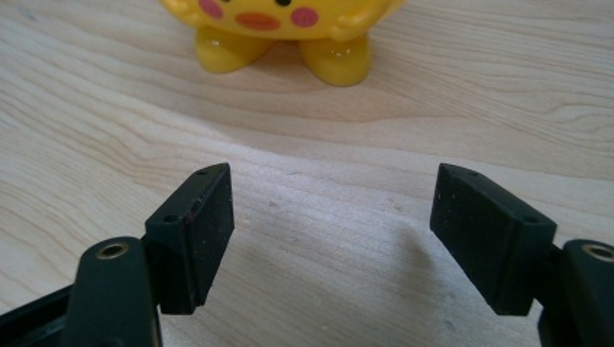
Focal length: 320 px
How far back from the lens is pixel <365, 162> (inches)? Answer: Approx. 5.1in.
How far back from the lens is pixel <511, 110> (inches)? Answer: Approx. 5.5in.
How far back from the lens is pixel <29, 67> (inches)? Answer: Approx. 6.5in.
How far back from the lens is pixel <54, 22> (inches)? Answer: Approx. 7.3in.
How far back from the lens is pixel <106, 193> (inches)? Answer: Approx. 5.0in.
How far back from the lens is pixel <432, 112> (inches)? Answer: Approx. 5.5in.
